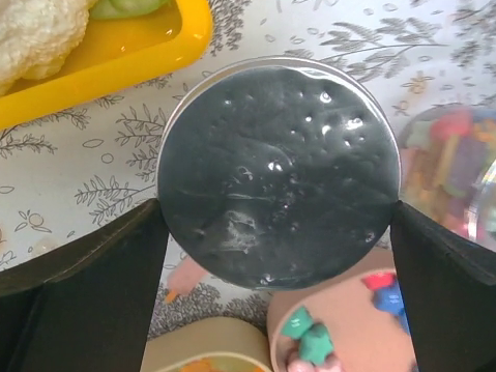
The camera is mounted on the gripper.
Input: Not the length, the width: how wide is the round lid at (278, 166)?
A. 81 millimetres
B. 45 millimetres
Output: A
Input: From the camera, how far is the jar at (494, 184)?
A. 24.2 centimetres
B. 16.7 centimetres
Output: B
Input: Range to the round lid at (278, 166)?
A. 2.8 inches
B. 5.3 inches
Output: B
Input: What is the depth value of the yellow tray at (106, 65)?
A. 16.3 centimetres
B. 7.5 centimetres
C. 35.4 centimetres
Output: A
